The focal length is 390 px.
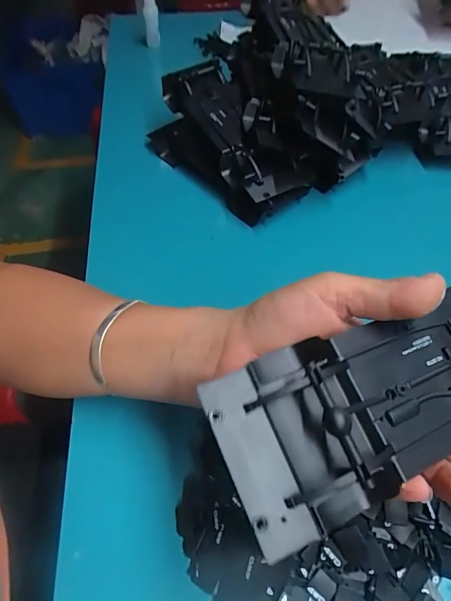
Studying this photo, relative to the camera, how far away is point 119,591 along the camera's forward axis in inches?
8.25

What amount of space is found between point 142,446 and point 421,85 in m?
0.474

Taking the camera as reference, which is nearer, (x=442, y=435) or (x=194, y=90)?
(x=442, y=435)

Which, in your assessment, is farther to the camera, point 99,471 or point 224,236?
point 224,236

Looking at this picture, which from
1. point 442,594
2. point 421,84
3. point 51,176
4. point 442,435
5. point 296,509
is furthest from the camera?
point 51,176

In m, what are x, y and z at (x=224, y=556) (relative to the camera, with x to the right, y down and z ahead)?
(-0.001, 0.142, 0.207)

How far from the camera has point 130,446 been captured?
25.7cm

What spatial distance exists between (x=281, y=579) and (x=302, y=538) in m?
0.080

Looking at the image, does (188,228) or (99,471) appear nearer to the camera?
(99,471)

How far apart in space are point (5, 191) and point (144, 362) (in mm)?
1729

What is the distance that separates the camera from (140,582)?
212 mm

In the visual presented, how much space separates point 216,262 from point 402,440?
0.374m

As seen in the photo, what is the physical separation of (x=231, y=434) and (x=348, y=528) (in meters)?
0.108

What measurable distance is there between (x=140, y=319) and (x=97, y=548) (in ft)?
0.450

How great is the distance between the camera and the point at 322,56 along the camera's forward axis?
0.384 meters

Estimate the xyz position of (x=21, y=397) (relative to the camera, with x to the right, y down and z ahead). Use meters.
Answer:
(-0.340, 0.162, 0.639)

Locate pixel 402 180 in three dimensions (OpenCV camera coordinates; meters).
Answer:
(0.204, -0.137, 0.465)

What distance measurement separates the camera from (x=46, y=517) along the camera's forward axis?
13.67 inches

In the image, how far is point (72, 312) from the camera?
0.256 m

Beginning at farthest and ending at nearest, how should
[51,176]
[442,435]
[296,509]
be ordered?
[51,176] → [442,435] → [296,509]

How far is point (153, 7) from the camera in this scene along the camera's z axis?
1.954 feet

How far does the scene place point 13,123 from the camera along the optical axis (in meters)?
1.607

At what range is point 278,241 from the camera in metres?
0.430
